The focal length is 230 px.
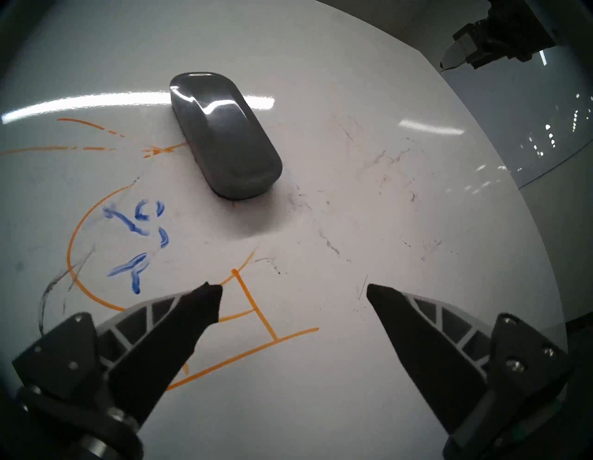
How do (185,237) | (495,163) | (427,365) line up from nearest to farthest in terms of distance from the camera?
1. (427,365)
2. (185,237)
3. (495,163)

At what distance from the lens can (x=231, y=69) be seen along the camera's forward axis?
23.4 centimetres

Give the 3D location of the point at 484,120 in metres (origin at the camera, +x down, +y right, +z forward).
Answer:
(-0.833, 1.462, 1.477)

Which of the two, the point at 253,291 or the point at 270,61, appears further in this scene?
the point at 270,61

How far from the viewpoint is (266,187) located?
0.169 m

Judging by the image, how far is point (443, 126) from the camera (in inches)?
17.92

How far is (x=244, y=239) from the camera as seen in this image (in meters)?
0.160

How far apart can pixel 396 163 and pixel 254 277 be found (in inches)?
9.81

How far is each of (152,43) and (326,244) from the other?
28.7cm

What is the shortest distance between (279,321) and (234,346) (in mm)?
32

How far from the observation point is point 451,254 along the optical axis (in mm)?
264

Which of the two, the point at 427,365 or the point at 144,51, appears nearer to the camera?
the point at 427,365

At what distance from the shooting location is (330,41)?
392mm

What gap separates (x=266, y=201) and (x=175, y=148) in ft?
0.269

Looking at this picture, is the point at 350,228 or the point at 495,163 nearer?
the point at 350,228

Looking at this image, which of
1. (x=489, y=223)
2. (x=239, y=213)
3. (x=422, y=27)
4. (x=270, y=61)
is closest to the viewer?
(x=239, y=213)

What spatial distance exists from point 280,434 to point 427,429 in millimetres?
134

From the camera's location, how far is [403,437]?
14.2 centimetres

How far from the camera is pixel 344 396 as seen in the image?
0.141m

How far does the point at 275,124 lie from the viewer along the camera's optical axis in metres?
0.225

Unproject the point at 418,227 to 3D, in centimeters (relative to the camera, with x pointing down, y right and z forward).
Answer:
(-0.2, 14.5, 25.5)

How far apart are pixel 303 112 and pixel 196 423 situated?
0.947 feet

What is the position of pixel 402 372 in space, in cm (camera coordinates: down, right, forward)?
(11.7, 8.7, 16.7)
